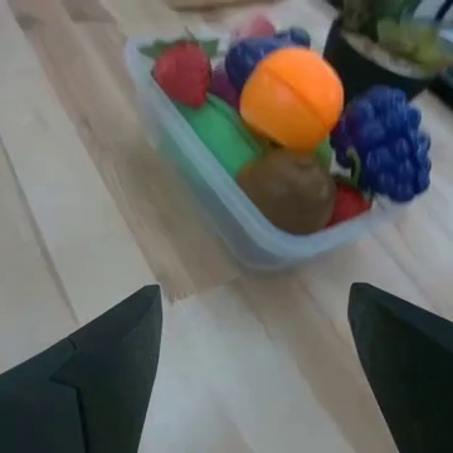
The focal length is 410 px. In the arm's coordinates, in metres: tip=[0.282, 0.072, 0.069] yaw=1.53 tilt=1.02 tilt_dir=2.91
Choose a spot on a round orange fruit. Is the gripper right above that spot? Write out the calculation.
Round orange fruit: at (292, 97)
Going straight down, the gripper lands at: (177, 391)
Error right in the image: about 0.031 m
Error up in the image: about 0.122 m
Image right, in the arm's axes = (cos(yaw), sin(yaw)) = (cos(1.53), sin(1.53)) = (0.041, 0.999)
Image up, in the arm's axes = (-sin(yaw), cos(yaw)) = (-0.999, 0.041)
Move = error right * image right + error up * image up = 0.031 * (0.041, 0.999) + 0.122 * (-0.999, 0.041) = (-0.121, 0.036) m
New position = tip + move = (0.282, 0.072) + (-0.121, 0.036) = (0.161, 0.108) m
Length of the move = sqrt((-0.121)^2 + 0.036^2) = 0.126 m
Lined up (within 0.02 m)? 0.126 >= 0.02, so no
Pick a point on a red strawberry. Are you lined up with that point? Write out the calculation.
Red strawberry: at (183, 72)
Going straight down, the gripper lands at: (177, 391)
Error right in the image: about -0.020 m
Error up in the image: about 0.151 m
Image right, in the arm's axes = (cos(yaw), sin(yaw)) = (cos(1.53), sin(1.53)) = (0.041, 0.999)
Image up, in the arm's axes = (-sin(yaw), cos(yaw)) = (-0.999, 0.041)
Move = error right * image right + error up * image up = -0.020 * (0.041, 0.999) + 0.151 * (-0.999, 0.041) = (-0.152, -0.014) m
New position = tip + move = (0.282, 0.072) + (-0.152, -0.014) = (0.130, 0.058) m
Length of the move = sqrt((-0.152)^2 + (-0.014)^2) = 0.153 m
Lined up (within 0.02 m)? 0.153 >= 0.02, so no
